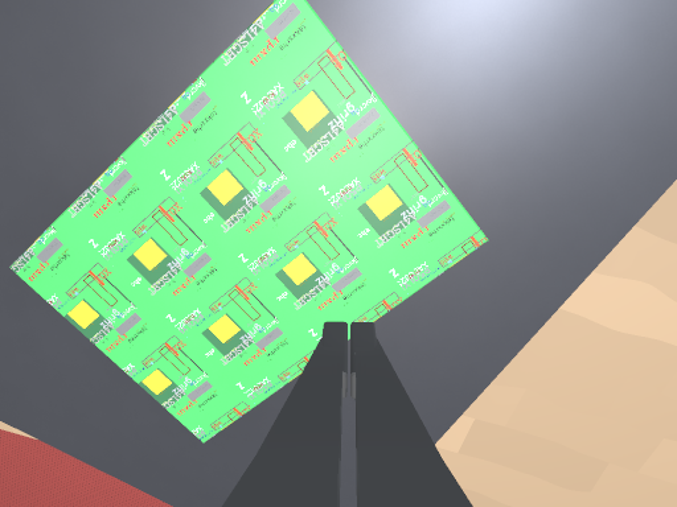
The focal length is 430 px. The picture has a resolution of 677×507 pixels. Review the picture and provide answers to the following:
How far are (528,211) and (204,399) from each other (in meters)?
0.205

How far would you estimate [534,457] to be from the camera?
0.923 feet

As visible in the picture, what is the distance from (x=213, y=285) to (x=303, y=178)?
0.236 ft

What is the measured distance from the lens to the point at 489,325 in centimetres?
25.0

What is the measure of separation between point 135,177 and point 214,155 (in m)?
0.040

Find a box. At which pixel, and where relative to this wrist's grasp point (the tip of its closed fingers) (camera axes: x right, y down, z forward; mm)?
(250,225), offset (-46, -39, 72)

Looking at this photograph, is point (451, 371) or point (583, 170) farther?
point (451, 371)

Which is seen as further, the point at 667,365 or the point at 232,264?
the point at 667,365

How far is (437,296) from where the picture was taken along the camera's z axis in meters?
0.246

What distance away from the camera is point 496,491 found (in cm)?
29.2

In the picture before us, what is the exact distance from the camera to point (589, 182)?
0.222 m

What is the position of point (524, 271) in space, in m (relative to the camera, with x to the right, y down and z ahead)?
(0.103, 0.010, 0.239)

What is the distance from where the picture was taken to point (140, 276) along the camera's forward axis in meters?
0.218

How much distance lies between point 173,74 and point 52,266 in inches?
4.53

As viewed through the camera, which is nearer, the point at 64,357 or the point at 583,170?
the point at 583,170

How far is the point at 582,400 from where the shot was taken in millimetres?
266

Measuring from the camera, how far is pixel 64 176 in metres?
0.233

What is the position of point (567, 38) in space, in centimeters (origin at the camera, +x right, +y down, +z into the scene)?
(10.8, -10.1, 20.2)
